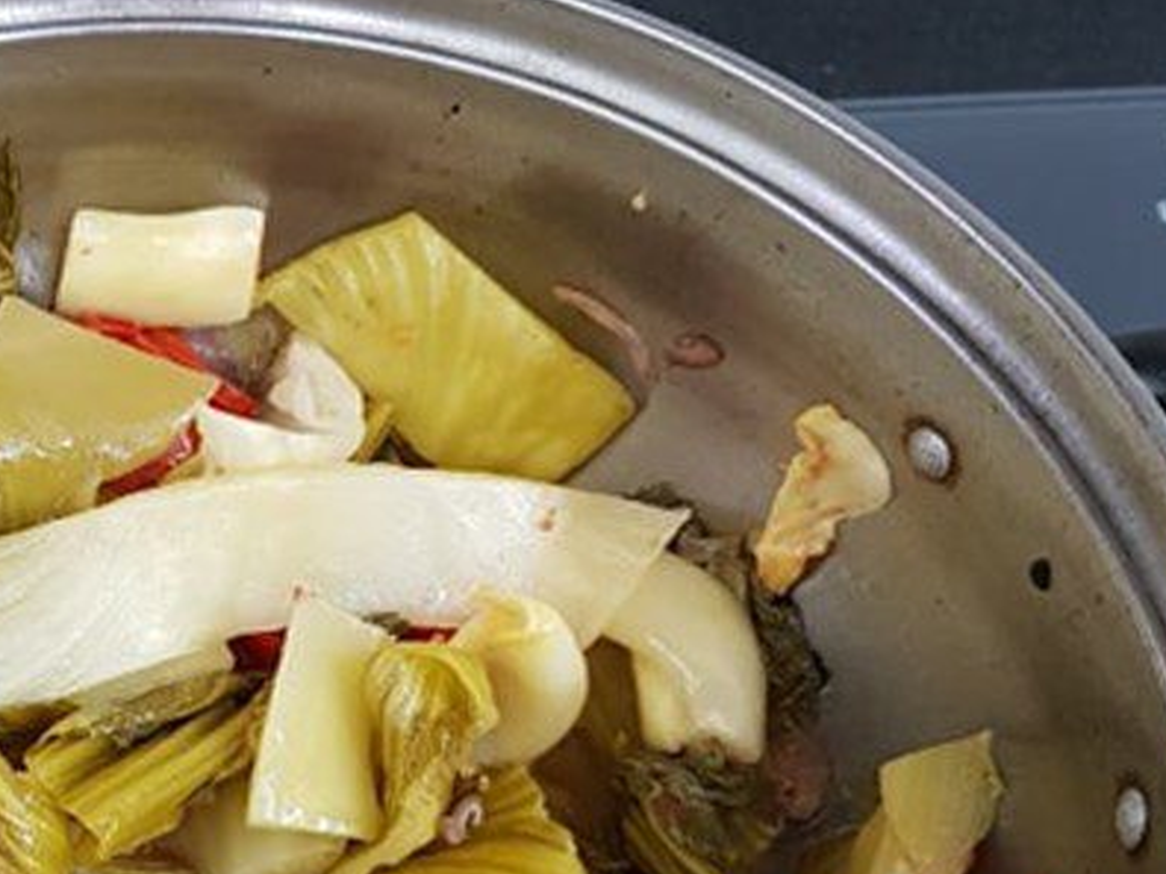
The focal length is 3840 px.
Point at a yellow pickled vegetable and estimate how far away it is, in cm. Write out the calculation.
Pixel: (449, 351)
Edge pixels: (298, 257), (599, 448)
Apparent size = √((599 - 298)² + (448 - 257)²) = 356 px
Real size ≈ 4.6 cm
Distance = focal length · real size / apparent size = 3840 · 4.6 / 356 = 49.6 cm
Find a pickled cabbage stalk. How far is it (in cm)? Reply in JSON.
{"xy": [231, 581], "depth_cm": 47.7}
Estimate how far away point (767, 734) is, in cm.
49.3
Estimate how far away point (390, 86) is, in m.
0.475
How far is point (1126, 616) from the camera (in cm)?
44.8
